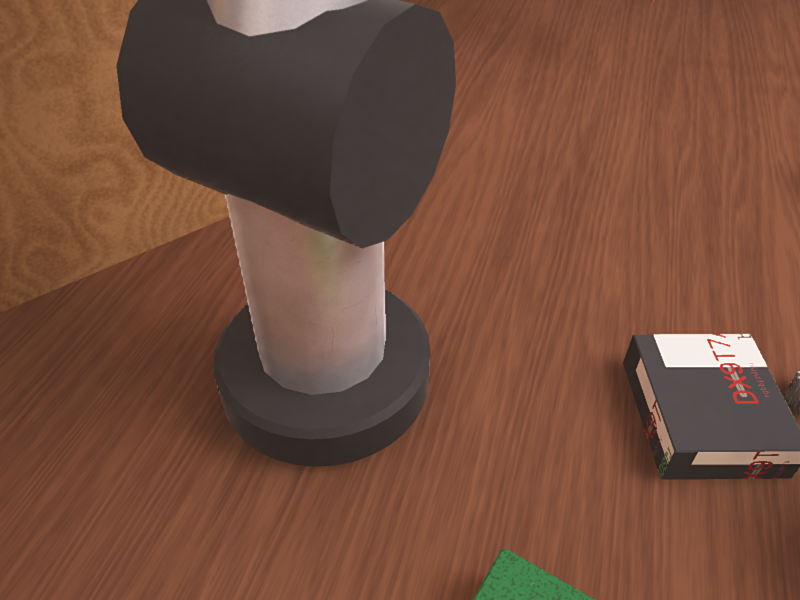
How far do you reckon the box at pixel column 711, row 408 is from the surface at column 98, row 76?
=> 42.9 cm.
Does the camera see the surface at column 474, row 255 at a greater distance than the box at pixel column 711, row 408?
=> Yes.
the surface at column 507, row 67 further from lens than the surface at column 98, row 76
=> Yes.
